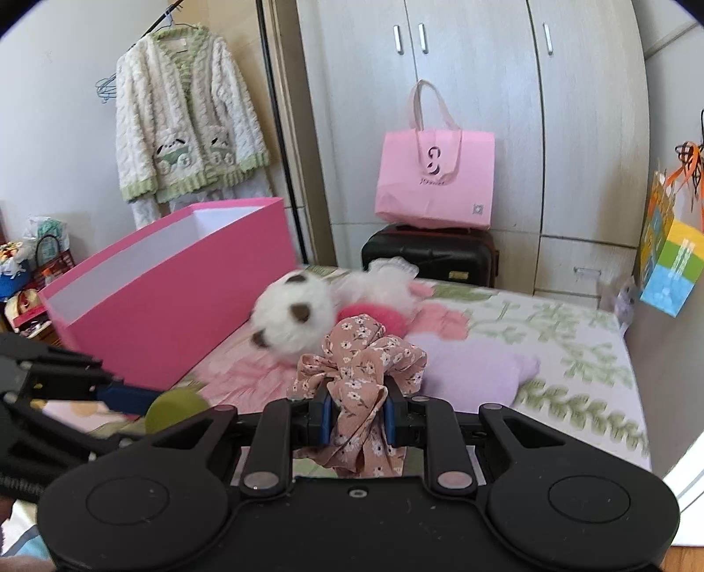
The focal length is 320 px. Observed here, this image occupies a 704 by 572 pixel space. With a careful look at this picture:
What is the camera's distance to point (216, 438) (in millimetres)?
71

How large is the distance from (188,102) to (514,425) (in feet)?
4.017

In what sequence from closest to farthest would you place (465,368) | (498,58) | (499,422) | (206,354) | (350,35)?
(499,422) < (465,368) < (206,354) < (498,58) < (350,35)

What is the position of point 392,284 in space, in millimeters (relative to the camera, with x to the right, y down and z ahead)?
(35, -26, 310)

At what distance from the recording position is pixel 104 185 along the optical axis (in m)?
1.122

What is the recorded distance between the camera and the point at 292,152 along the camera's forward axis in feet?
3.735

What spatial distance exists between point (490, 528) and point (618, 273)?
110.9 centimetres

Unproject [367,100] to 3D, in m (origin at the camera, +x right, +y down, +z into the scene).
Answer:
(0.034, -0.630, 0.834)

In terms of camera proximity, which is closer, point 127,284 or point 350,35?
point 127,284

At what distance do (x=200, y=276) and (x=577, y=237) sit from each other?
0.978 metres

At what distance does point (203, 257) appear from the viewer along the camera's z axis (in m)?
0.285

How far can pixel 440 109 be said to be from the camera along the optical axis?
774mm

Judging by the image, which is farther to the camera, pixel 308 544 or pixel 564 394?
pixel 564 394

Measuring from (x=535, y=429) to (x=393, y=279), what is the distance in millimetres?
245

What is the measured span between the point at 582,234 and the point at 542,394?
83.3cm

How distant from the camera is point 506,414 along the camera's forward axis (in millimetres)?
86

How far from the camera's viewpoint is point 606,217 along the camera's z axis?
2.376 feet

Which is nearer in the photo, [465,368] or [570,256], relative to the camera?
[465,368]

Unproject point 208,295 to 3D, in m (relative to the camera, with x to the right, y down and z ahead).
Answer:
(-0.145, -0.016, 0.299)

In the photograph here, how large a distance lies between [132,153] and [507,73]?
1.103 meters

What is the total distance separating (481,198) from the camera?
734 millimetres

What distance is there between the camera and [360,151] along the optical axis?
0.935 metres

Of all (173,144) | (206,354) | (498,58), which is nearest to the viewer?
(206,354)
